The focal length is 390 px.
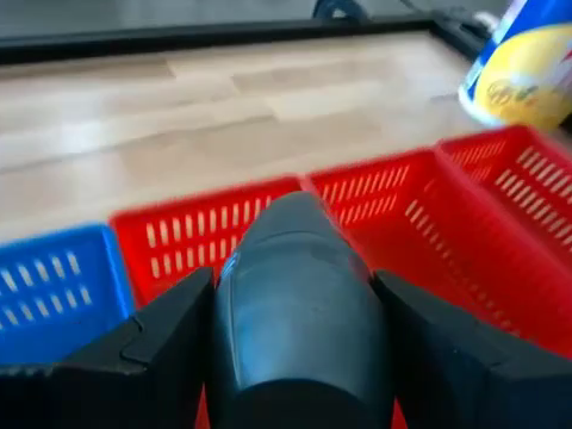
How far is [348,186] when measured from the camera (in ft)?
0.857

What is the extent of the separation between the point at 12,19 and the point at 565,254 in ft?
1.829

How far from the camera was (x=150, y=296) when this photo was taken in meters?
0.218

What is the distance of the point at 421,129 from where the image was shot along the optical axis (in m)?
0.409

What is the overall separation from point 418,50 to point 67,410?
595 mm

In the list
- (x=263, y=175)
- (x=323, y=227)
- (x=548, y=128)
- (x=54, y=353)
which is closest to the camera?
(x=323, y=227)

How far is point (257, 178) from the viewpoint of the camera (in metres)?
0.310

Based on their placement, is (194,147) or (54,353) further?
(194,147)

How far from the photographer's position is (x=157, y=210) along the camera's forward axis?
19.0cm

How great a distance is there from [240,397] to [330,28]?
51.5 cm

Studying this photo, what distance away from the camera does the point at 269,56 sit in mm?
443

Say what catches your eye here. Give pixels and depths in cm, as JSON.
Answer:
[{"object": "grey oval stick", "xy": [296, 297], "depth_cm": 7.8}, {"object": "white-and-yellow canister", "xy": [539, 60], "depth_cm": 37.0}]

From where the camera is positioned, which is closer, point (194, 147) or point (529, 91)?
point (194, 147)

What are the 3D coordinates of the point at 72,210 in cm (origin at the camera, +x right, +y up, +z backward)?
(-14.5, 0.3, -25.0)

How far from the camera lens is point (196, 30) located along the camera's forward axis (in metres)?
0.416

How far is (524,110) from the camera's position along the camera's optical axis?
40.4 centimetres

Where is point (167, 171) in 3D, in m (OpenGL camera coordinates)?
(-0.092, 0.034, -0.293)

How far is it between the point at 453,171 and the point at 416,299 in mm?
211
